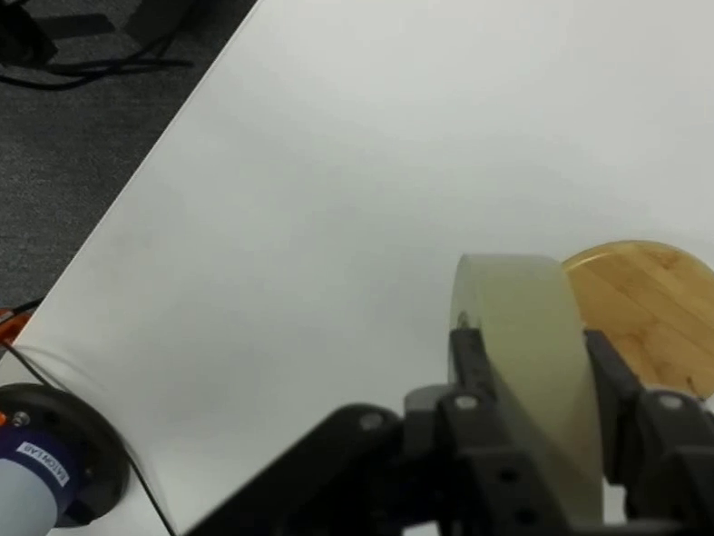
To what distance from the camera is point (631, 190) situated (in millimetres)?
457

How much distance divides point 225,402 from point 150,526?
0.594ft

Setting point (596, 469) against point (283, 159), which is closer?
point (596, 469)

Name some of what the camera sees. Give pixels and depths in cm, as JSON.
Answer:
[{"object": "post", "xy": [0, 513], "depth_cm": 54.6}, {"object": "tape", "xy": [532, 311], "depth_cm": 16.7}, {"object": "table", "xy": [327, 187], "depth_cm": 49.7}]

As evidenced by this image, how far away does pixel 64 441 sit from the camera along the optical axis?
0.610 m

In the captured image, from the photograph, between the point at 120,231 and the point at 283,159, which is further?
the point at 120,231

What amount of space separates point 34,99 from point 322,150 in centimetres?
102.9

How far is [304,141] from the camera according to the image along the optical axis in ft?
1.592

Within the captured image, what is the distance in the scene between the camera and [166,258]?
1.788ft

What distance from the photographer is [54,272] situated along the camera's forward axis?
147.0cm

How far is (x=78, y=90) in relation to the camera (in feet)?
4.211

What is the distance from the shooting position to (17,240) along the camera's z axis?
1.452 metres

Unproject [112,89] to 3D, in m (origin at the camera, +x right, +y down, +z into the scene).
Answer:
(-0.447, -0.328, 1.270)

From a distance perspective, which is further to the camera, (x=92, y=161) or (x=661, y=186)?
(x=92, y=161)

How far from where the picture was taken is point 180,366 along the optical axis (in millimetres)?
586

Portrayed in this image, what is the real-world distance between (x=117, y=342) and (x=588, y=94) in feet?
1.405

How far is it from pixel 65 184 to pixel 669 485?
1433 millimetres

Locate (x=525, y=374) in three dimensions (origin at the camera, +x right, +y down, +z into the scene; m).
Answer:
(0.040, 0.025, 0.153)
